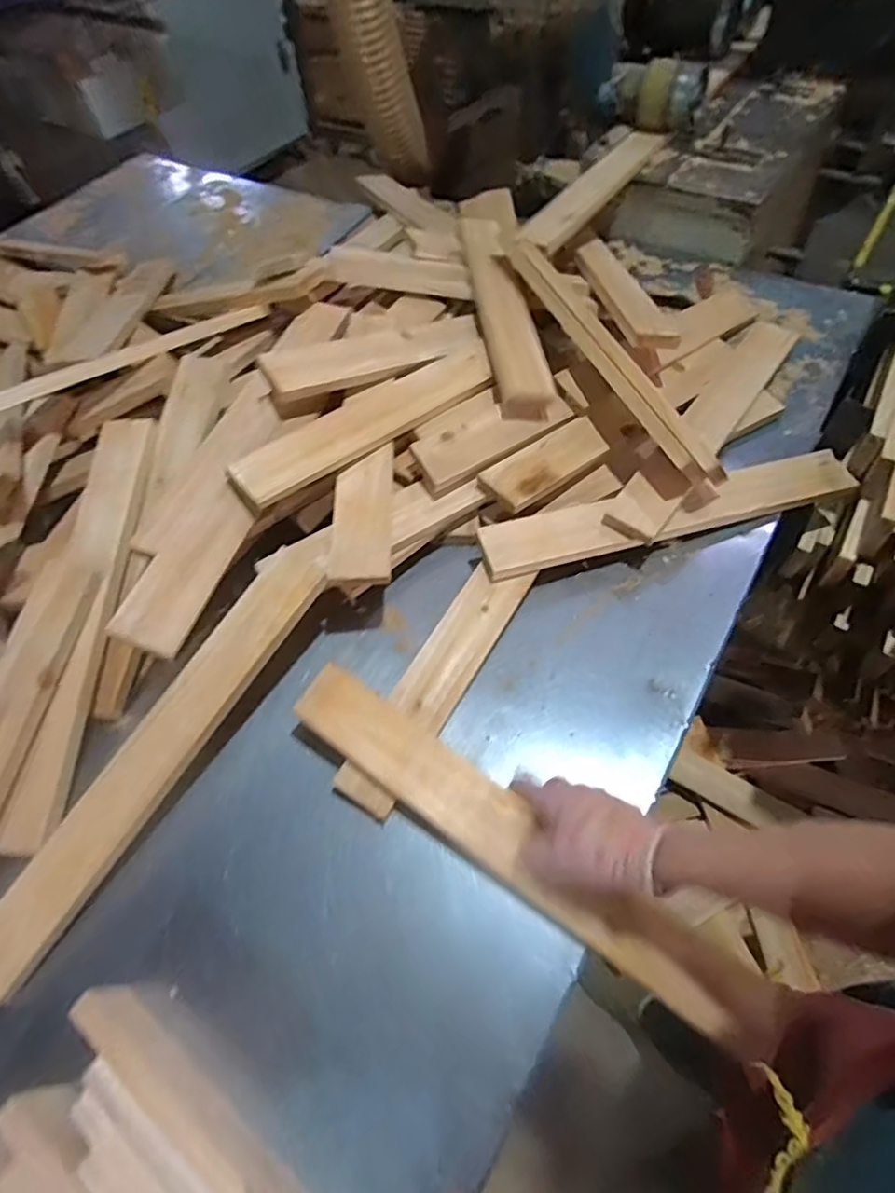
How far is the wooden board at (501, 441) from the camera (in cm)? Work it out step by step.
Endpoints: (422, 480), (564, 400)
True size ≈ 21.9 cm
Apparent size = √((564 − 422)² + (480 − 400)²) = 163 px
Focal length ≈ 600 px
Distance = focal length × true size / apparent size = 600 × 21.9 / 163 = 80.6 cm
